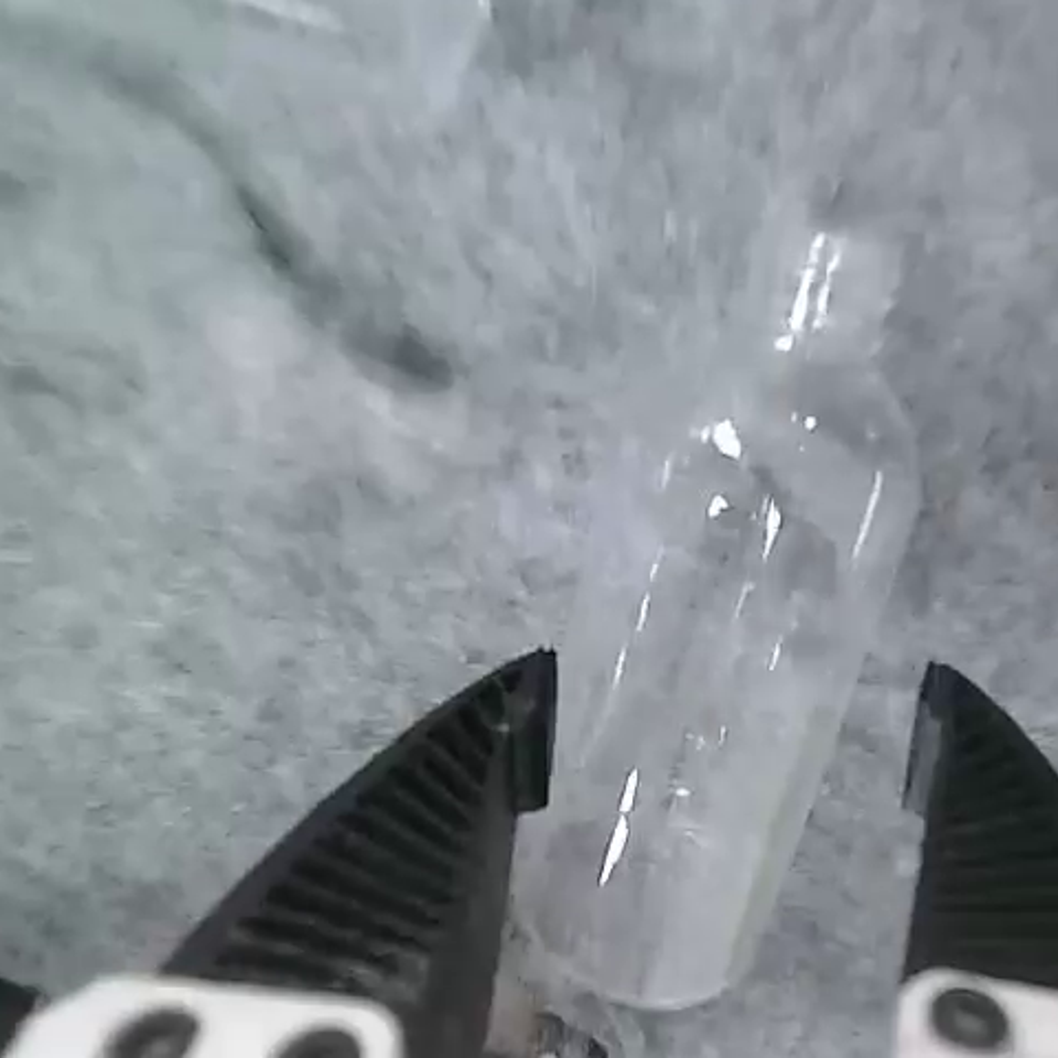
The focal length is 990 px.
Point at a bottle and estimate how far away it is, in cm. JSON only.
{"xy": [741, 567], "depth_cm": 16.4}
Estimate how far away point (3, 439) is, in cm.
15.6
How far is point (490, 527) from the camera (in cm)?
16.2
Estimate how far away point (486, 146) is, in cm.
13.9
